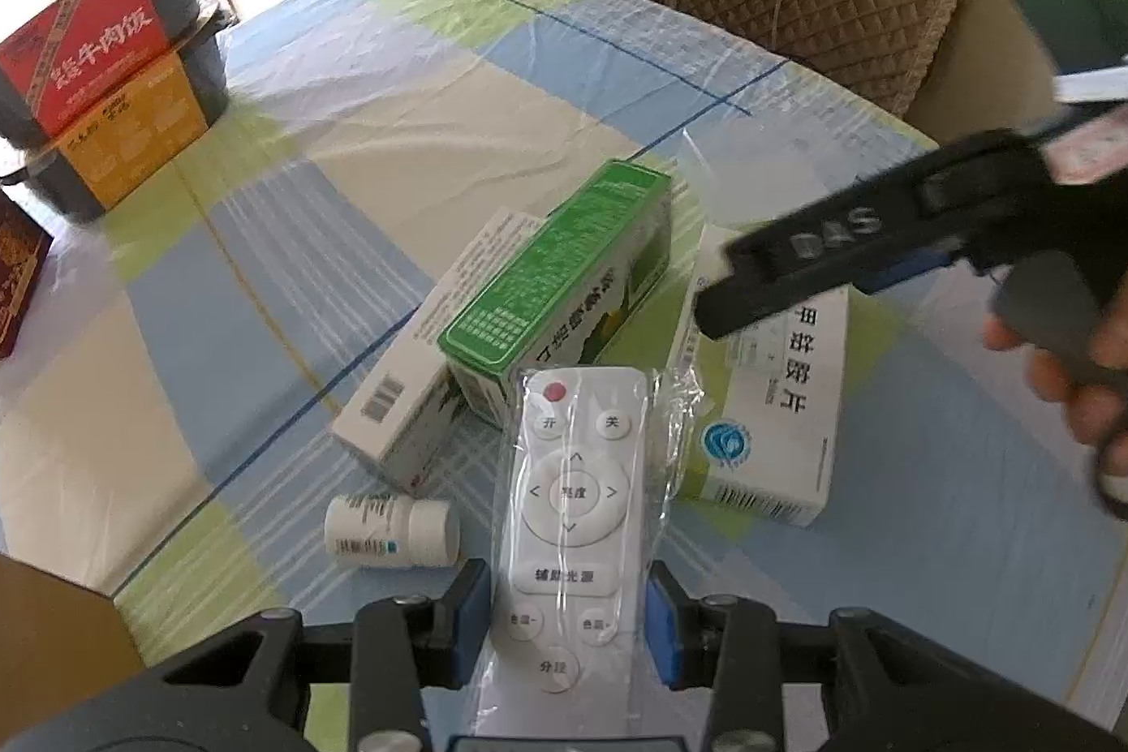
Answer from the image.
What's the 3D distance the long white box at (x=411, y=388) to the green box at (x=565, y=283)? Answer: ~6.7 centimetres
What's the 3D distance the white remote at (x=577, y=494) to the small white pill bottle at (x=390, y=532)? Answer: ~8.5 centimetres
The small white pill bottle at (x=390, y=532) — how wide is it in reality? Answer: ~2.7 centimetres
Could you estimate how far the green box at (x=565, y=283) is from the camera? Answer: ~20.9 centimetres
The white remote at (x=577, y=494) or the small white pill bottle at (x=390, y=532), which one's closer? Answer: the white remote
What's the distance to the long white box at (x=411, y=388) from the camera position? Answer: ~21.4 centimetres
